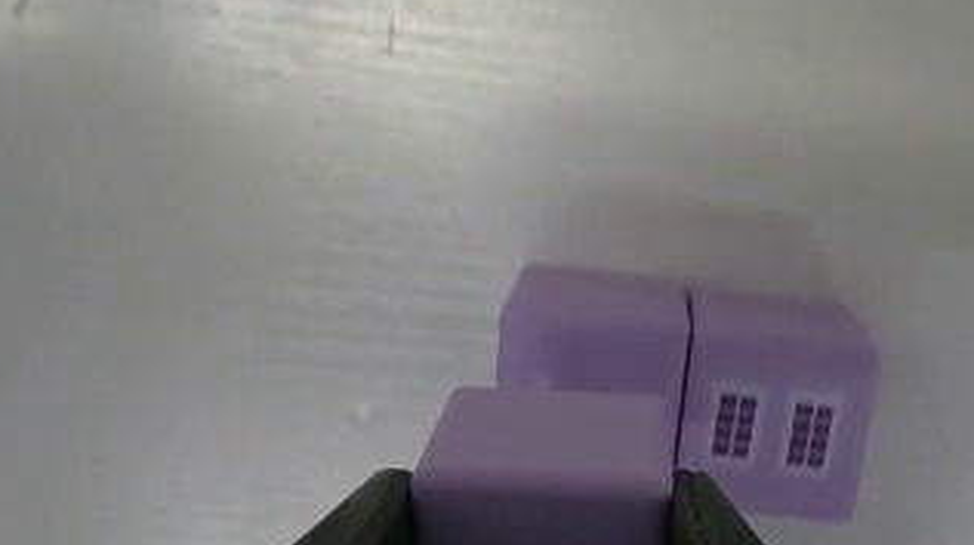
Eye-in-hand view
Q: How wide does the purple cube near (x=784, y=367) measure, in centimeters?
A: Approximately 2.9 centimeters.
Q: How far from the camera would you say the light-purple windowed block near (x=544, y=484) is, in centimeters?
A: Close to 13.3 centimeters.
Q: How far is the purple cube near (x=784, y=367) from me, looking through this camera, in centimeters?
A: Maybe 19.0 centimeters.
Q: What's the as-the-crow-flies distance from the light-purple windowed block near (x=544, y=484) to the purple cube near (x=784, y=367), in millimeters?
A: Roughly 68 millimeters in a straight line.
